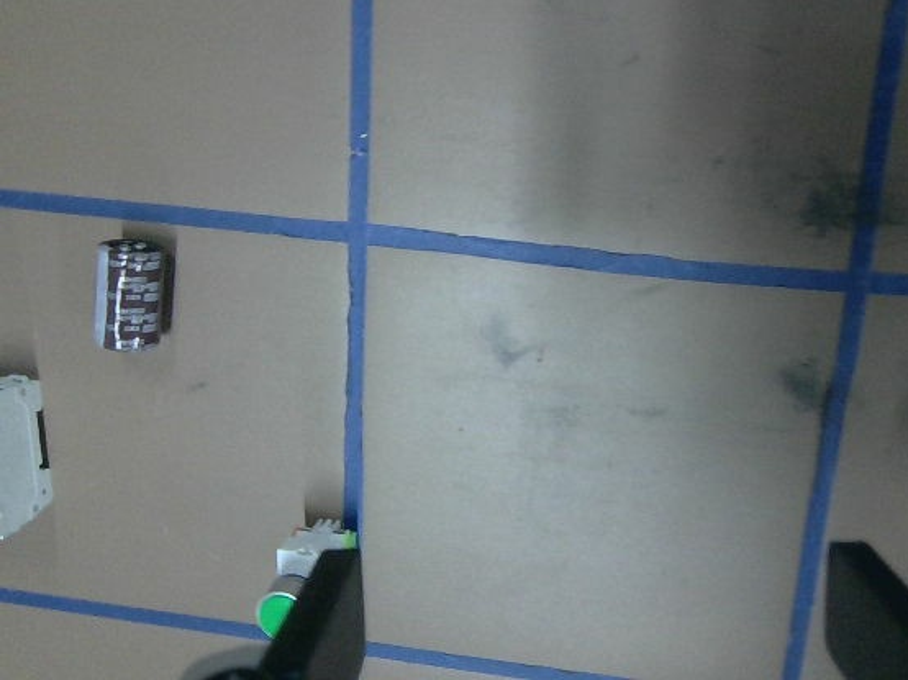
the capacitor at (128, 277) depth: 36.7 cm
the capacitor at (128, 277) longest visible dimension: 5.4 cm
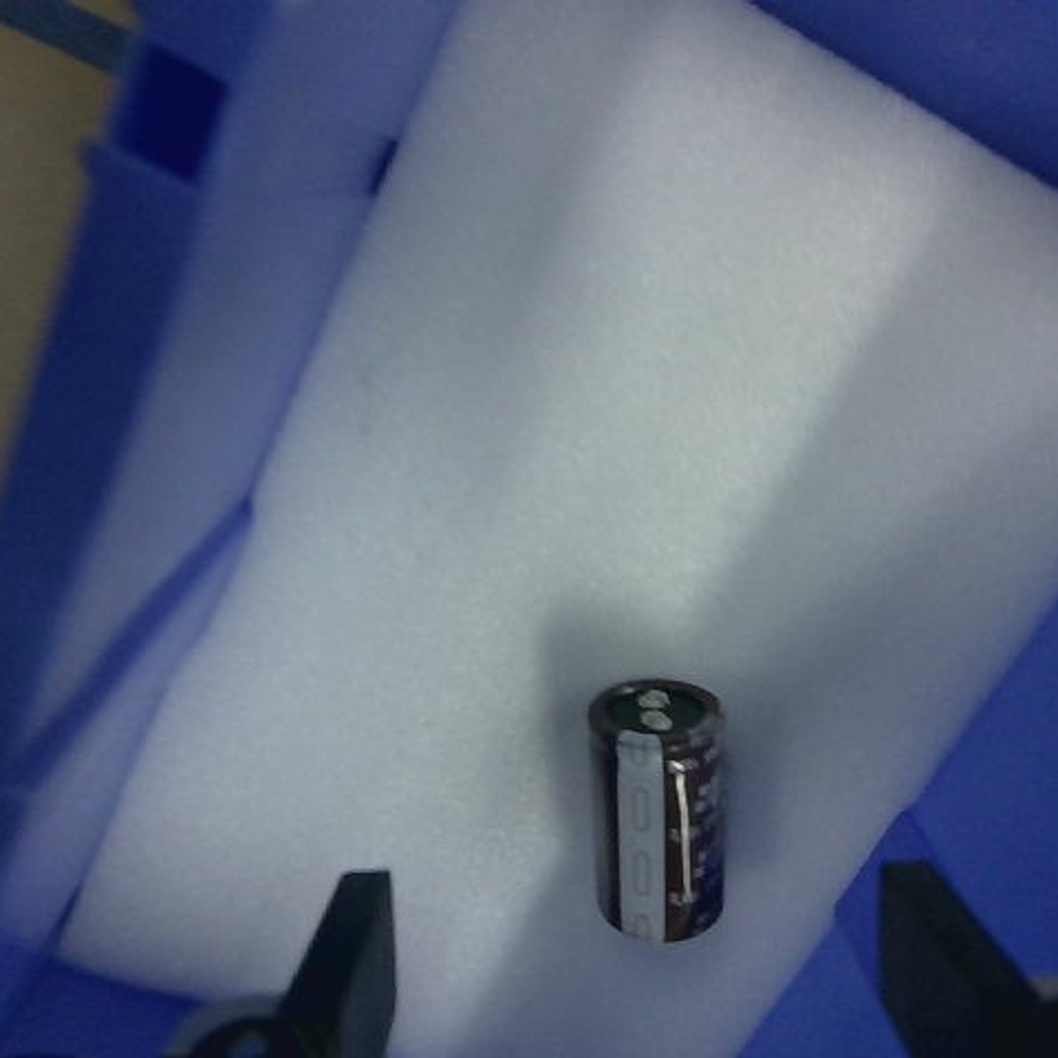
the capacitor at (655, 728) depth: 22.9 cm
